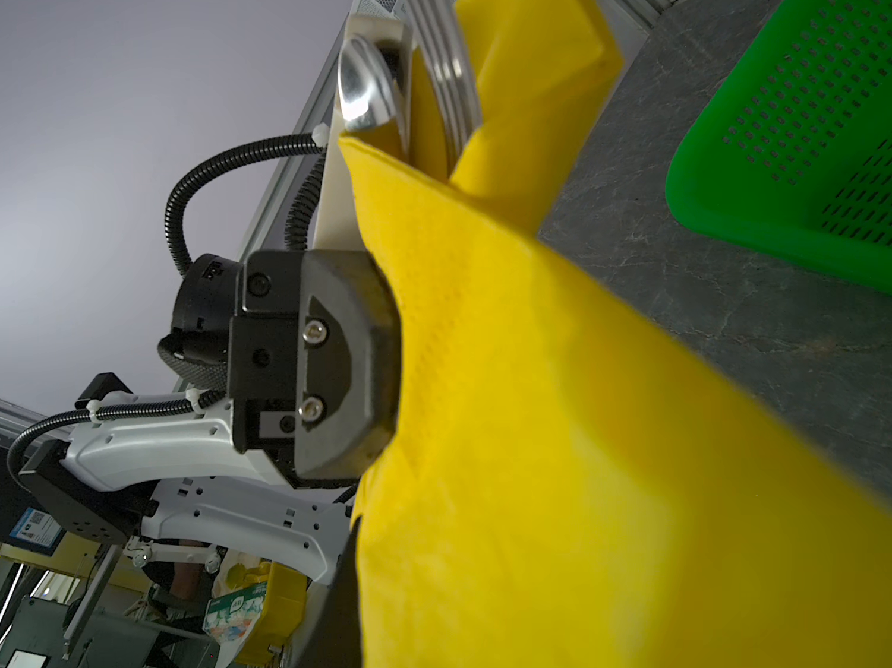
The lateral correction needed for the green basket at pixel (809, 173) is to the right.
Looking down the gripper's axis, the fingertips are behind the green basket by twenty-four centimetres.
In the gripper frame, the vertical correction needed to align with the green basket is four centimetres up.
